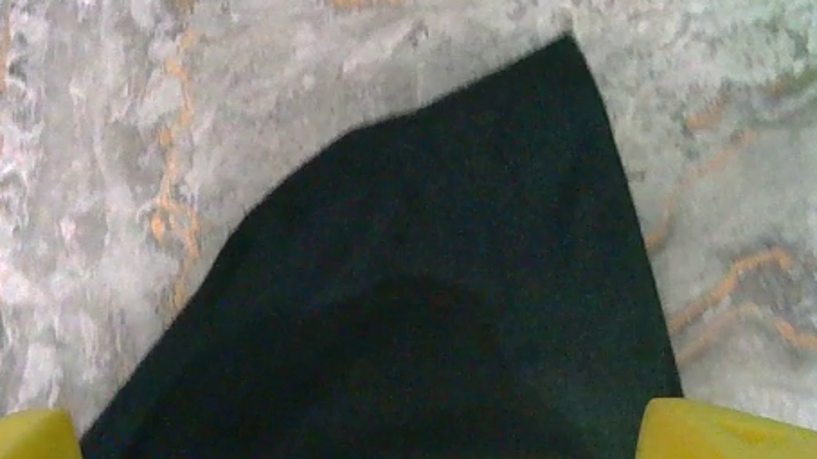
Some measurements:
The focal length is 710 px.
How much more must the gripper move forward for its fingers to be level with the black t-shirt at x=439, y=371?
Around 0.031 metres

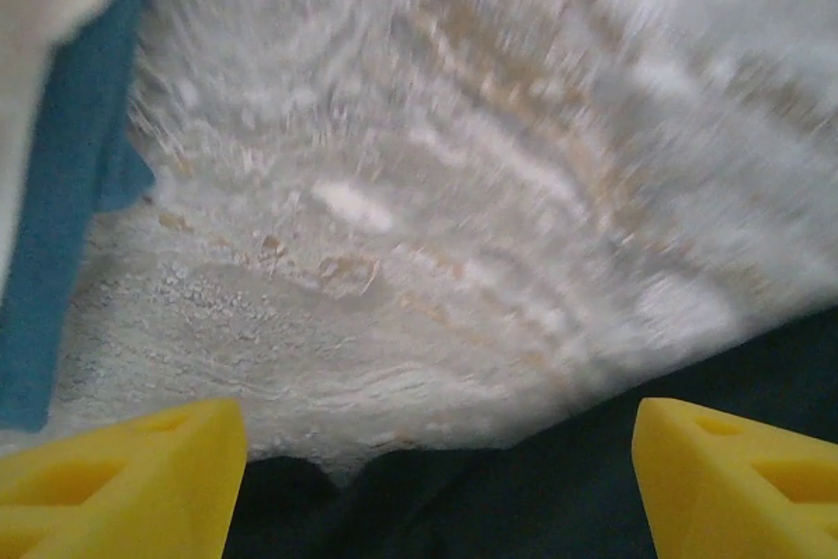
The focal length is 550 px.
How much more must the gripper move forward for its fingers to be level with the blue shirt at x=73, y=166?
Around 0.072 metres

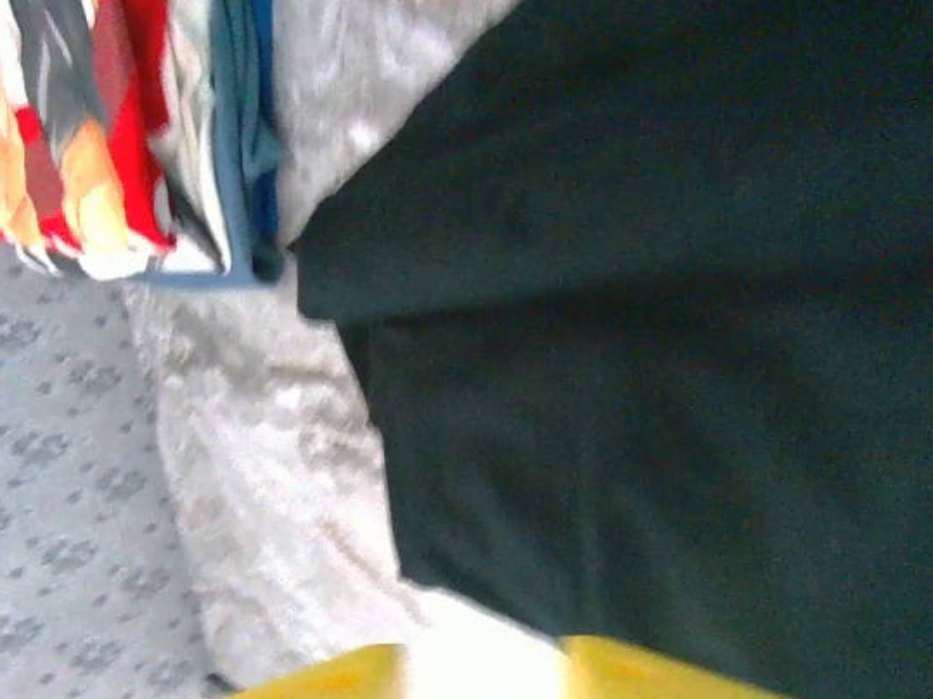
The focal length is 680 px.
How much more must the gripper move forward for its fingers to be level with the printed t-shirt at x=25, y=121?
Around 0.355 metres

